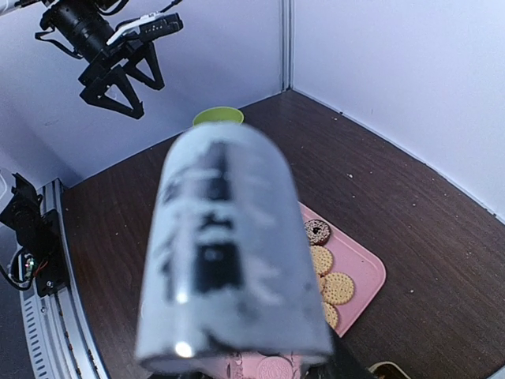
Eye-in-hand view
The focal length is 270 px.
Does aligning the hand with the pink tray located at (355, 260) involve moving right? Yes.
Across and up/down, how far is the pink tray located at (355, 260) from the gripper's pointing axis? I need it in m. 0.145 metres right, 0.163 metres down.
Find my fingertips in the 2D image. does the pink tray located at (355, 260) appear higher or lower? Higher.
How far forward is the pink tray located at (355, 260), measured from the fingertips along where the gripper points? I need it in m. 0.235 metres.
